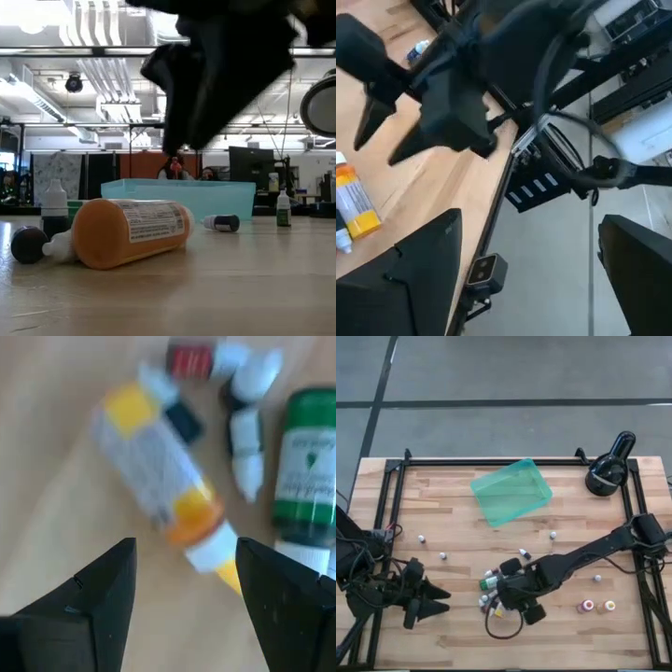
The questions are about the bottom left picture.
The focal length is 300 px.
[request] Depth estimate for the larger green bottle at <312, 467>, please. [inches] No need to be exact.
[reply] 6 inches from the camera.
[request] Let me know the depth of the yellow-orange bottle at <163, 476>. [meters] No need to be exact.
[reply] Somewhere near 0.14 meters.
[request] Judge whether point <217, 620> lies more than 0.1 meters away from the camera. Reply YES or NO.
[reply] YES
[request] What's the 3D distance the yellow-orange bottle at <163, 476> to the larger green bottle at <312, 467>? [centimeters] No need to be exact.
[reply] The distance is about 7 centimeters.
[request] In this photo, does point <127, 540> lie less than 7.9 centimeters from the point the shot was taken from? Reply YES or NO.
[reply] NO
